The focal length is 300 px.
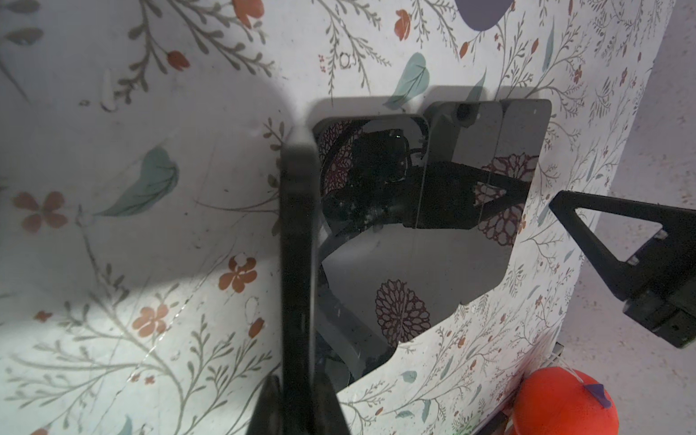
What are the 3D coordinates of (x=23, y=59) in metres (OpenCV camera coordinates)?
(-0.081, -0.038, 0.063)

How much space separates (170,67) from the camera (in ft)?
0.282

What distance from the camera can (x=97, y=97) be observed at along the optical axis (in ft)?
0.248

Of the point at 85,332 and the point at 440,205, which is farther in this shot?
the point at 440,205

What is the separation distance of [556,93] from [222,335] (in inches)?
12.05

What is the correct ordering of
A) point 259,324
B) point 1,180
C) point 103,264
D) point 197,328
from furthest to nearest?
point 259,324
point 197,328
point 103,264
point 1,180

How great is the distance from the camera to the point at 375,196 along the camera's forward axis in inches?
5.97

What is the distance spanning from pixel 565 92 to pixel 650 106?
301 mm

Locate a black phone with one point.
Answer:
(298, 256)

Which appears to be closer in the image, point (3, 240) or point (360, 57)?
point (3, 240)

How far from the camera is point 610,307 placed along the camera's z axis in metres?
0.543

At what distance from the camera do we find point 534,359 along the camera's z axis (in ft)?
1.630

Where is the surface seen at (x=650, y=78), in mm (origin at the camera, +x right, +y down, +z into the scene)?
(398, -174, 478)

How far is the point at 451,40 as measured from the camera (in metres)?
0.172

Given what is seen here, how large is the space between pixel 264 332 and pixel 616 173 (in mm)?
587

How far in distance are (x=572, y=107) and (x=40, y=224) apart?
382mm

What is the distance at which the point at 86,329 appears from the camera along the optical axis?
8.8 centimetres

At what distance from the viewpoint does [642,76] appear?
0.417 m
